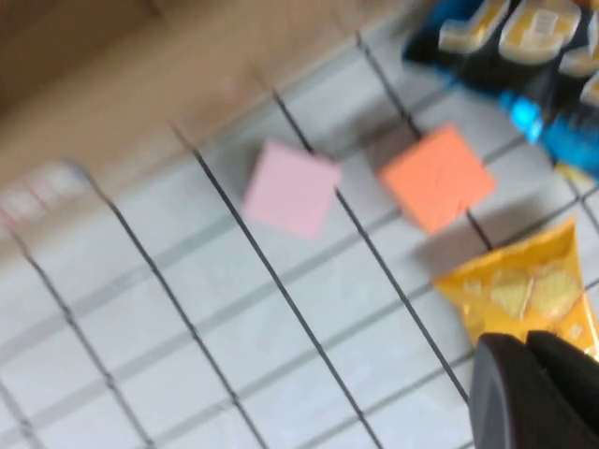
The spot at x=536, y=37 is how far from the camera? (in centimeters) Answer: approx. 23.4 cm
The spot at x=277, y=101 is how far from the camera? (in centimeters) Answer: approx. 28.0 cm
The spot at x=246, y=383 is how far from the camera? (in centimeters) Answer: approx. 27.8 cm
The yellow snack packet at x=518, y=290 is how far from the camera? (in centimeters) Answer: approx. 26.0 cm
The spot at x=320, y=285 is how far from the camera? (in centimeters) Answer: approx. 27.7 cm
